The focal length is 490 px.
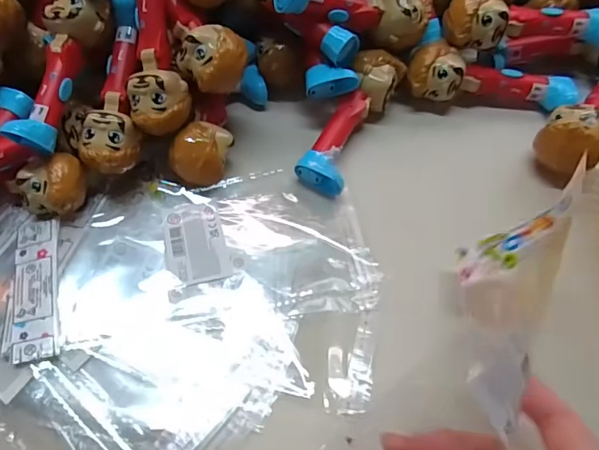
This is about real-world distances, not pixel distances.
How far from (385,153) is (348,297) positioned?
125mm

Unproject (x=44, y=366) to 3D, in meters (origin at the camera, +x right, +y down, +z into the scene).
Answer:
(-0.155, 0.086, 0.286)

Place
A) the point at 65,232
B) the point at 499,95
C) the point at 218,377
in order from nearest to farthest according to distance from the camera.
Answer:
the point at 218,377 < the point at 65,232 < the point at 499,95

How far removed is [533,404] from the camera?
0.25 m

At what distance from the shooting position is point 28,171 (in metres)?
0.32

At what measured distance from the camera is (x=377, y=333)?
32.1cm

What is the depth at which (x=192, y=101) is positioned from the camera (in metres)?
0.35

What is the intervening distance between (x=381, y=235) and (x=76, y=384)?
8.71 inches

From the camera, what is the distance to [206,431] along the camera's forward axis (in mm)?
282

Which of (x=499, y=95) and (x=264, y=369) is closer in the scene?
(x=264, y=369)

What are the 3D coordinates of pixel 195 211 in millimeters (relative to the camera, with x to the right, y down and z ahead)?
(-74, -9, 345)

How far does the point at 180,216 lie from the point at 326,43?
163mm

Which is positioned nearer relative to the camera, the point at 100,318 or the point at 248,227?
the point at 100,318

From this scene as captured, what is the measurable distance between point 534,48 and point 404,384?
29.7cm

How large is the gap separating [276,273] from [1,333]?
180 millimetres

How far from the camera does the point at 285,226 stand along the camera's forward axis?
0.35m

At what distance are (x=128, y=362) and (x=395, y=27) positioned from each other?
30.3cm

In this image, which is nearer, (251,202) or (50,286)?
(50,286)

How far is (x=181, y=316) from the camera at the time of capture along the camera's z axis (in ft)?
1.02

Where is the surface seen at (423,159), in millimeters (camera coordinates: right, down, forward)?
(94, -50, 388)

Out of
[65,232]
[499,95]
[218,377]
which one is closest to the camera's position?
[218,377]

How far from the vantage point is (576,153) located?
358 mm

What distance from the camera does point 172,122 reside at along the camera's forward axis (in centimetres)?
33.1
